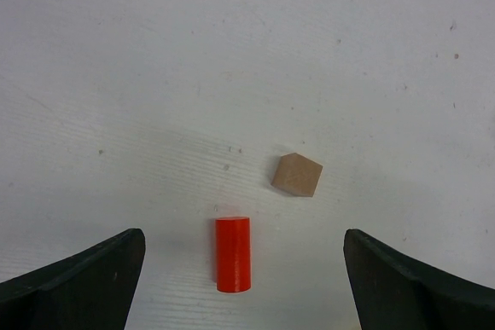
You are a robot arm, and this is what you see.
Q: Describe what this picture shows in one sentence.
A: A red cylinder and a light brown block sit on a pale grey surface, seen from above.
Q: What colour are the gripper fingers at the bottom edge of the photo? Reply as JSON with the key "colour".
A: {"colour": "black"}
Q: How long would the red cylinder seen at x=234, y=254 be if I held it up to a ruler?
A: 2.0 in
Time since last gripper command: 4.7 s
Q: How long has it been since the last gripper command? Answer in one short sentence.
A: It has been 4.7 seconds since the last gripper command.
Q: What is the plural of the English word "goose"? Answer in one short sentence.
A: The plural of "goose" is "geese".
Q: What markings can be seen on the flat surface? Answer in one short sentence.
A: It has scattered small dark specks and faint fine lines.
